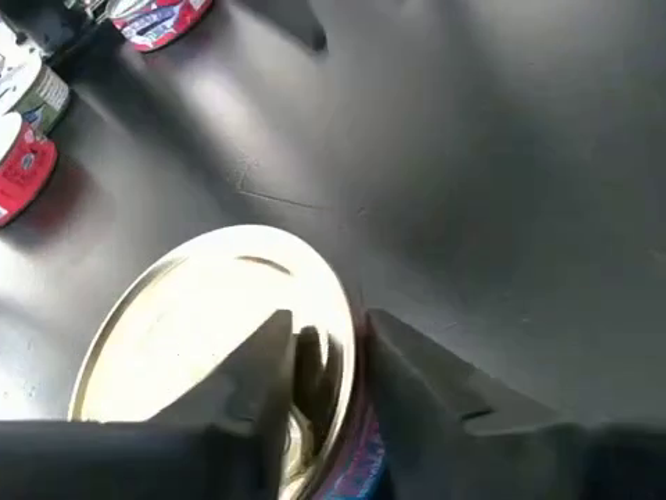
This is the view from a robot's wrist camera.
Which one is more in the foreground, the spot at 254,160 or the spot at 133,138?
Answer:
the spot at 254,160
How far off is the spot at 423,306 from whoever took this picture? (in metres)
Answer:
approximately 0.140 m
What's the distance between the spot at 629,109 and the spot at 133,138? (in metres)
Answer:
approximately 0.259 m
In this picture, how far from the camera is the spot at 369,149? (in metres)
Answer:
approximately 0.186 m
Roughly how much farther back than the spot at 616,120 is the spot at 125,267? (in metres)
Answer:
approximately 0.064 m
